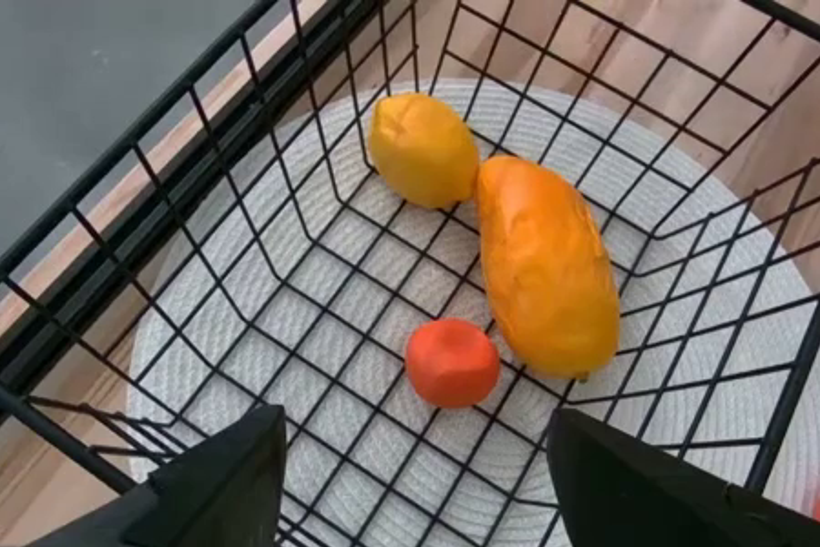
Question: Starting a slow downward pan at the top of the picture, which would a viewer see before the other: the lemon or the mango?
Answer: the lemon

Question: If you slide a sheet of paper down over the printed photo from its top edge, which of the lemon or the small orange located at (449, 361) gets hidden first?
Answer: the lemon

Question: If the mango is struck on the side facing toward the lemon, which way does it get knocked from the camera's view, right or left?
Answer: right

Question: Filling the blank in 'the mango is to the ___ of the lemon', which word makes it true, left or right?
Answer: right

